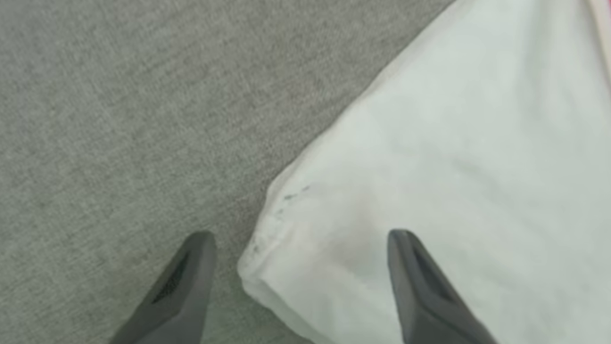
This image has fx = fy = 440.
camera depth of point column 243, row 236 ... 11.7 cm
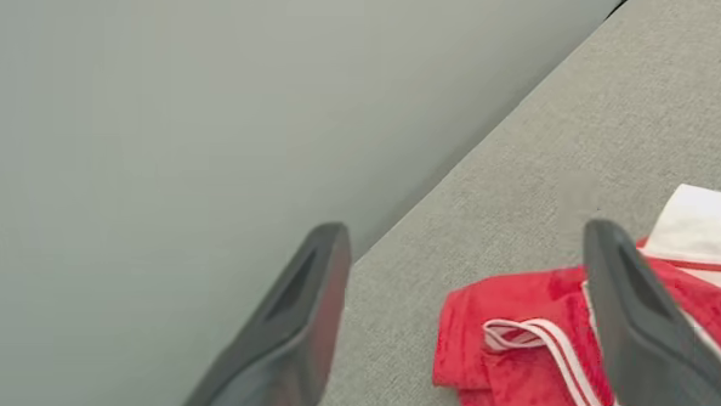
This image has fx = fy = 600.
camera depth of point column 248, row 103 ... 51.8 cm
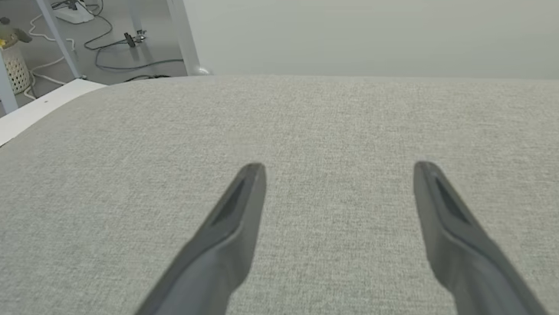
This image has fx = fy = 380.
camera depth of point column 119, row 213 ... 23.6 cm
